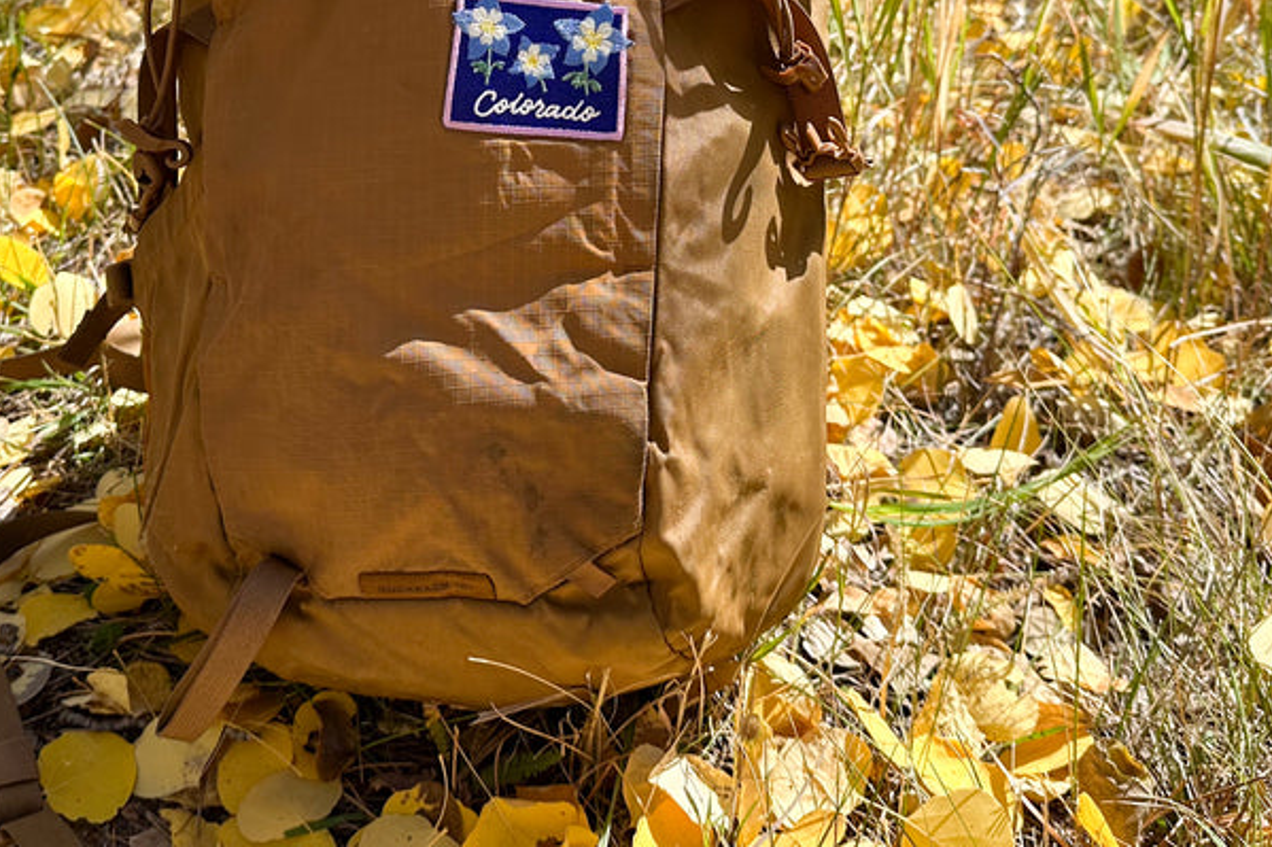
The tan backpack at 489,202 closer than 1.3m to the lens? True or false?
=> True
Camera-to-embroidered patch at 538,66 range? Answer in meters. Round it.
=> 0.82m
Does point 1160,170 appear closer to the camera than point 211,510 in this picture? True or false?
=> False
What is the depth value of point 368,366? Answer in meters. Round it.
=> 0.80m
